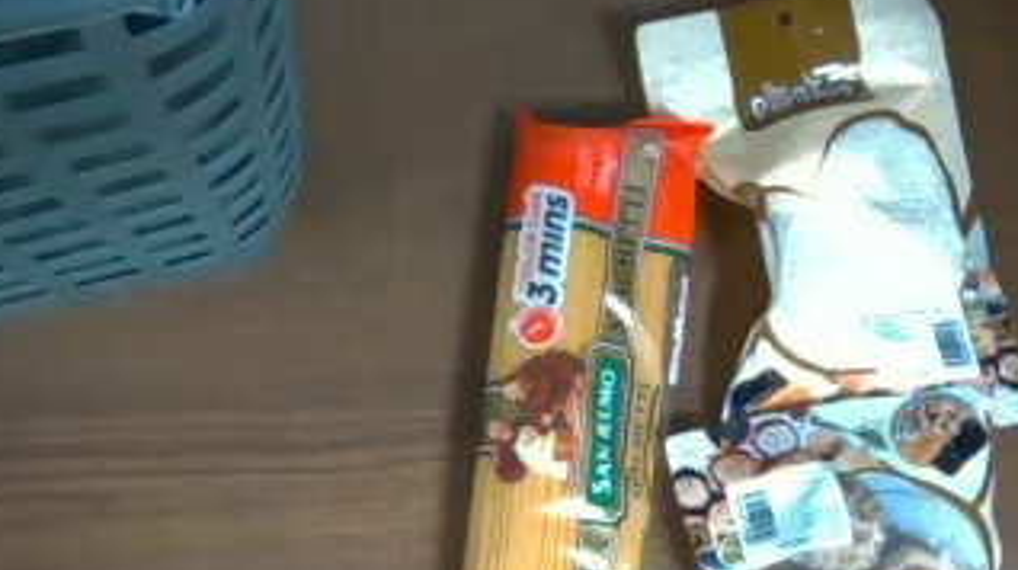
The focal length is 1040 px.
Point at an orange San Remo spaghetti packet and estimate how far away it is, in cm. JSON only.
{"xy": [597, 257], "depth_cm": 46.4}
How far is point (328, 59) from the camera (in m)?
0.51
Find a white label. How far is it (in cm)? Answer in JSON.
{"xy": [789, 504], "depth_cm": 46.5}
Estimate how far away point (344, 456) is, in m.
0.47
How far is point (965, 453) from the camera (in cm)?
48.2
